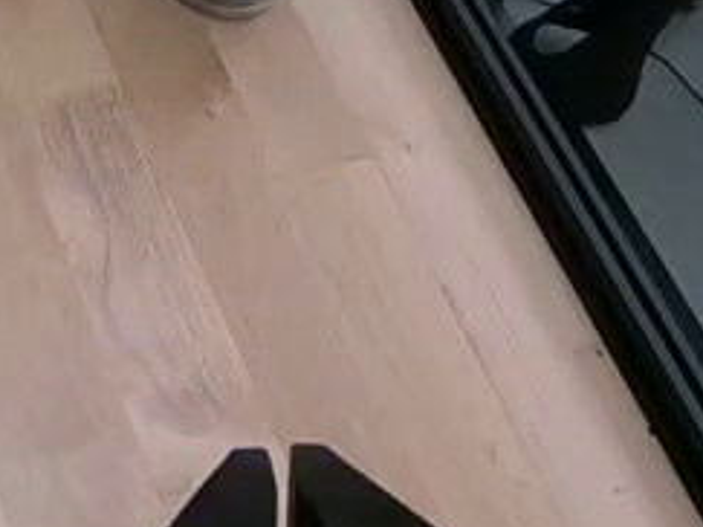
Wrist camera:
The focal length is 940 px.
How far apart, point to point, are point (380, 470) and point (21, 453) (metres)?

Approx. 0.123 m

Depth of point (203, 331) from the viewer (metres)?

Approx. 0.319 m

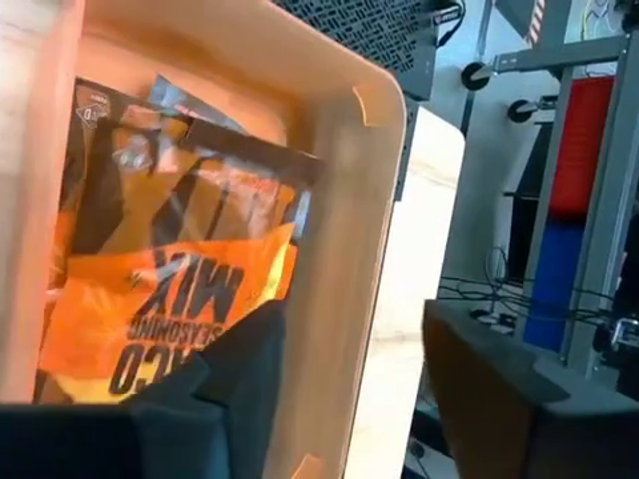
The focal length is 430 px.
How far apart, point to point, are point (475, 224) and point (535, 209) (metres)?

Approx. 0.359 m

Depth of point (414, 302) from the viewer (metres)?

Approx. 0.338 m

